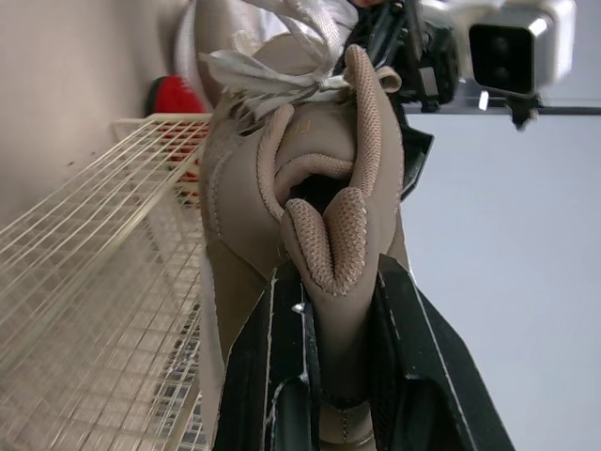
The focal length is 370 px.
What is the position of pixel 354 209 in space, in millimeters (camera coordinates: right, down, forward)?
(11, -4, 76)

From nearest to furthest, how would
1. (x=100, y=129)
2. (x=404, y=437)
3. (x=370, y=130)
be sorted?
1. (x=404, y=437)
2. (x=370, y=130)
3. (x=100, y=129)

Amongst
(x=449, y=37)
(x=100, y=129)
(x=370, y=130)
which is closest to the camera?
(x=370, y=130)

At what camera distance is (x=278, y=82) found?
119 mm

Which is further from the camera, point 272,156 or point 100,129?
point 100,129

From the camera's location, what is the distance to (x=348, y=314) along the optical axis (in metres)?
0.068

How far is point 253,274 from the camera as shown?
10.1 centimetres

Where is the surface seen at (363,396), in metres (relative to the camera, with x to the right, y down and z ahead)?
(0.013, 0.034, 0.074)

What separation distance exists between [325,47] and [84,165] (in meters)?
0.241

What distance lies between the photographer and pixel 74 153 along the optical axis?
0.882 feet

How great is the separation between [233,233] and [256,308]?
1.57 inches

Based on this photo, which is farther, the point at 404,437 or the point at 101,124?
the point at 101,124

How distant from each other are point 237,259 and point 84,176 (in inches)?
9.27

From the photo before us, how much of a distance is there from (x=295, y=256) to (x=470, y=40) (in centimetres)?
20.6

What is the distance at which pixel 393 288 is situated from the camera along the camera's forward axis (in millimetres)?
68

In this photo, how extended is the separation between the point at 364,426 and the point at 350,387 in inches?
0.44

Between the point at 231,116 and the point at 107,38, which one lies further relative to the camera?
the point at 107,38

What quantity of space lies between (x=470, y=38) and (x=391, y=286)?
20.4 centimetres

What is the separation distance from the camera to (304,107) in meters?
0.114

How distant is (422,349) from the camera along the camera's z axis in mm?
60

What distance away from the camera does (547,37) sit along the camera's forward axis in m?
0.187

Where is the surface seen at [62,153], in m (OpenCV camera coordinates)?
(-0.171, -0.054, 0.258)

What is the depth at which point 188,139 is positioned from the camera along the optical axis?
0.912 ft
